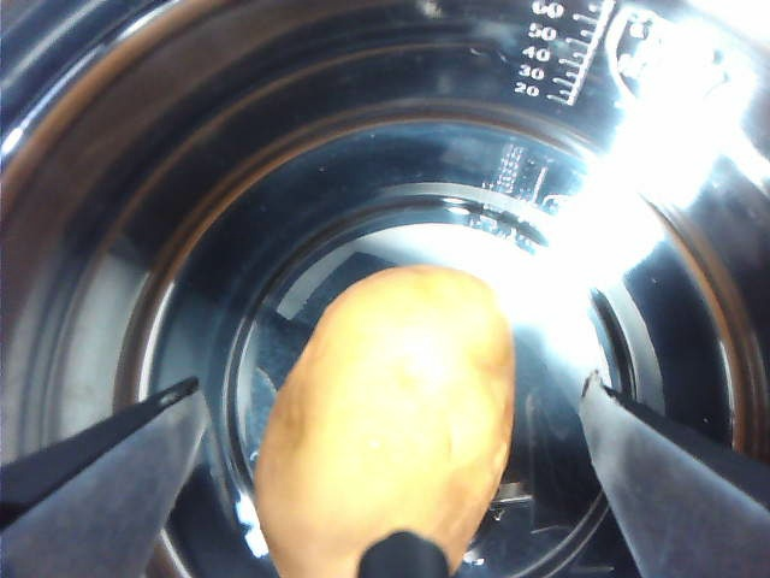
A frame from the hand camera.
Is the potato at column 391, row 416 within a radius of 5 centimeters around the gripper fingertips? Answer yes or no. yes
